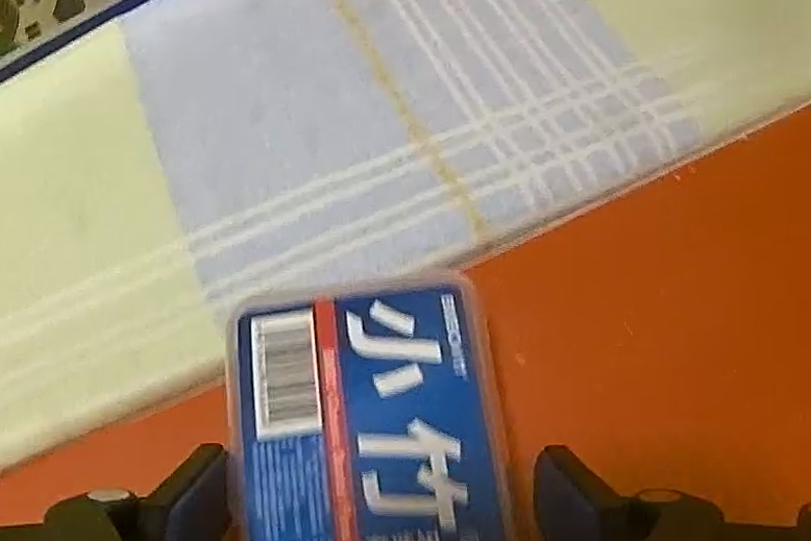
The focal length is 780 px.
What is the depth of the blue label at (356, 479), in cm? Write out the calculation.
Physical span: about 4.6 cm
Opposite edges: (244, 491), (496, 465)
Apparent span = sqrt((496 - 244)^2 + (491 - 465)^2) = 253 px
Distance = focal length * physical span / apparent span = 780 * 4.6 / 253 = 14.2 cm
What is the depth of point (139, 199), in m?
0.208
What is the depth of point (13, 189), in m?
0.212
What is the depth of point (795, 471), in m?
0.166
